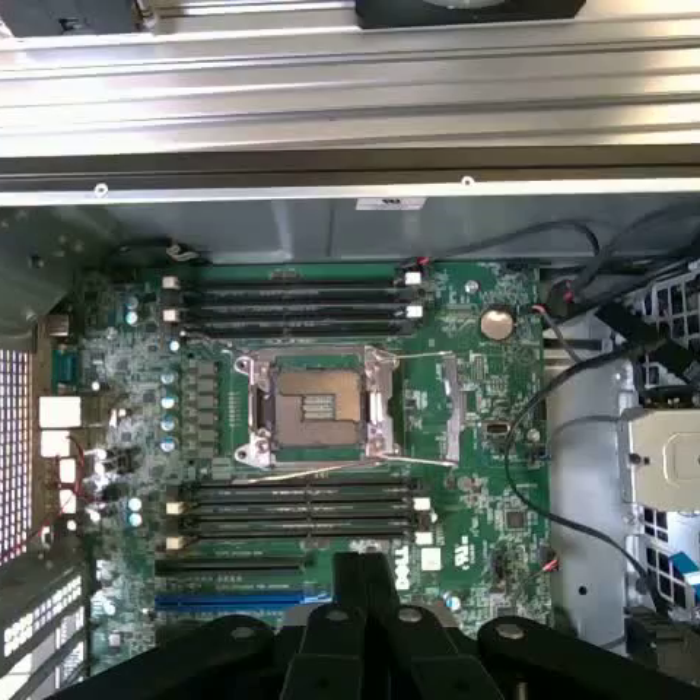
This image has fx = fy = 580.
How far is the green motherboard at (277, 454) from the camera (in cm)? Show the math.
Actual size ≈ 25.1 cm
Edge pixels: (99, 472), (508, 431)
Size in the image = √((508 - 99)² + (472 - 431)²) = 411 px
Depth = focal length × actual size / size in the image = 580 × 25.1 / 411 = 35.4 cm
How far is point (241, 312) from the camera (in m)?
0.362
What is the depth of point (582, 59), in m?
0.387
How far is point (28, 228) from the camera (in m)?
0.260
